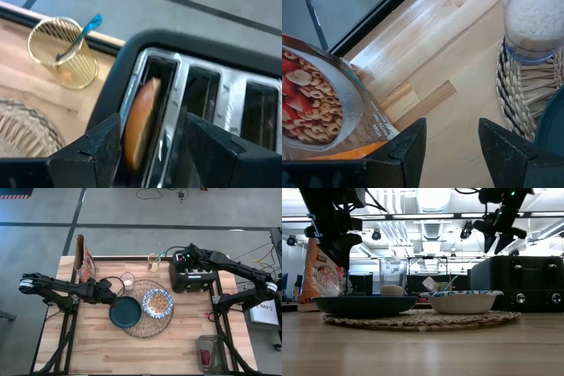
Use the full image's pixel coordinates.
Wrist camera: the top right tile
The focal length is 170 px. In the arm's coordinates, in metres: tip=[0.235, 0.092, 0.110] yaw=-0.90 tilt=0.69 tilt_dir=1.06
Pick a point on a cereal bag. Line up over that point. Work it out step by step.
Cereal bag: at (311, 99)
Where the gripper would land: (473, 134)
Gap right in the picture ≈ -0.164 m
Gap up in the picture ≈ 0.036 m
Picture right, in the arm's axes = (cos(yaw), sin(yaw)) = (cos(-0.90), sin(-0.90)) = (0.622, -0.783)
Picture up, in the arm's axes = (-sin(yaw), cos(yaw)) = (0.783, 0.622)
Move = gap right × picture right + gap up × picture up = -0.164 × (0.622, -0.783) + 0.036 × (0.783, 0.622) = (-0.074, 0.151) m
New position = tip + move = (0.235, 0.092) + (-0.074, 0.151) = (0.161, 0.243) m
Length of the move = √((-0.074)² + 0.151²) = 0.168 m
Lined up to begin with (within 0.02 m)? 0.168 ≥ 0.02, so no
